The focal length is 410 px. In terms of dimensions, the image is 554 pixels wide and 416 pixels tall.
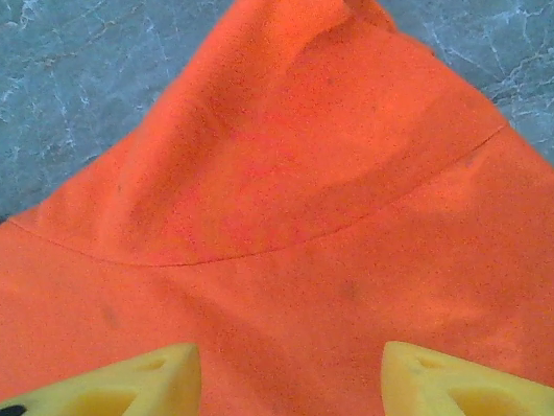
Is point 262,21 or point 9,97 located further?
point 9,97

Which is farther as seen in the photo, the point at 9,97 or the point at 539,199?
the point at 9,97

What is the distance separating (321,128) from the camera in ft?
0.493

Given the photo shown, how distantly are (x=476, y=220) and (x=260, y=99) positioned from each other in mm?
88

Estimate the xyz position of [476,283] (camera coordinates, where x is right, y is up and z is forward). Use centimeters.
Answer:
(6.7, -2.6, 13.5)

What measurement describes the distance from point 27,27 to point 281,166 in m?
0.141

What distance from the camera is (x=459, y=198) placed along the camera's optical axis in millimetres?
137

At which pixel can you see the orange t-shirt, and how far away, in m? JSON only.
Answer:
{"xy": [295, 200], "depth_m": 0.154}

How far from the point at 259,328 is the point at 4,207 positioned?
136 mm

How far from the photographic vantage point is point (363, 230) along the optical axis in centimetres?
14.6

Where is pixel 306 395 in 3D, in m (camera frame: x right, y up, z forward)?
(0.011, -0.070, 0.152)

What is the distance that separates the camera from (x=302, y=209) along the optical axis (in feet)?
0.503

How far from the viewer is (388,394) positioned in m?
0.087

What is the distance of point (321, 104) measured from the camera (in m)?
0.150

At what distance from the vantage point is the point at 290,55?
150 mm

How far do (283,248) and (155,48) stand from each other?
0.099 m

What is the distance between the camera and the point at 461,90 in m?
0.136

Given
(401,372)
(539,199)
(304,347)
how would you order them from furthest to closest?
(304,347) → (539,199) → (401,372)

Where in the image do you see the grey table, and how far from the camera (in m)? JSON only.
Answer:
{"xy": [55, 23], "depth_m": 0.187}
